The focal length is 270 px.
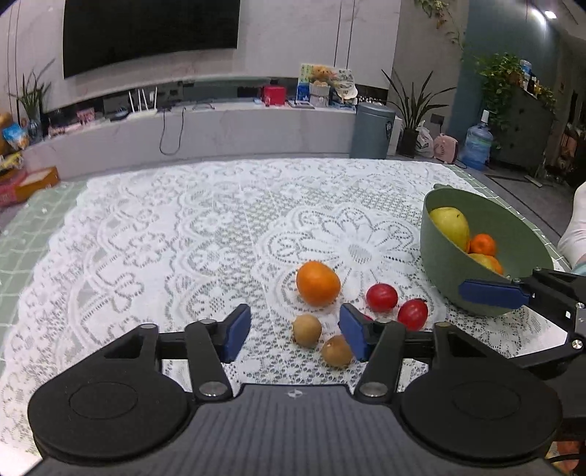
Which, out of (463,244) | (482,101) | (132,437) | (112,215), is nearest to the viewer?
(132,437)

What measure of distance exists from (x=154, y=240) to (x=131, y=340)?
0.280 metres

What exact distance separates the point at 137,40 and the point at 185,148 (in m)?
0.840

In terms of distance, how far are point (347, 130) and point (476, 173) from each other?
1.325m

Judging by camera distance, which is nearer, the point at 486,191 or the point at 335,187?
the point at 335,187

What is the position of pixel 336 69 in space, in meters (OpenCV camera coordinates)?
(0.297, -1.244, 1.649)

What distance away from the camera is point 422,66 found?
1.733 metres

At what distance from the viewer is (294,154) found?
1.755m

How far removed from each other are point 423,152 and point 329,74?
3.315ft

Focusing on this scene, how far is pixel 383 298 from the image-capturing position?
0.836ft

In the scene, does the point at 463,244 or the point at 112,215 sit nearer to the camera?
the point at 463,244

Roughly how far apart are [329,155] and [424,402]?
1.863 m

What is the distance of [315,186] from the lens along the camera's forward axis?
1.561 ft

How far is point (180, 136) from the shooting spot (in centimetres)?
147.4

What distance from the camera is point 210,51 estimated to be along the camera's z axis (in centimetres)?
139.1

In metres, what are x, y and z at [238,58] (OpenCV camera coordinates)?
(-0.365, -1.226, 1.476)

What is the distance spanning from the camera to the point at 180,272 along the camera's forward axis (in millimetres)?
287

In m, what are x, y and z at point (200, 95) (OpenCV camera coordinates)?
(-0.643, -1.024, 1.604)

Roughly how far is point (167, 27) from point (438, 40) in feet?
6.820

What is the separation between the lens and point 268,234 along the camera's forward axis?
1.168 ft

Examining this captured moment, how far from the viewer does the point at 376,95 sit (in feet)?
6.121

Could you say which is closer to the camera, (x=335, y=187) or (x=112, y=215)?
(x=112, y=215)

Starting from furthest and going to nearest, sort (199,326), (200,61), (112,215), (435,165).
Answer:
(200,61), (435,165), (112,215), (199,326)
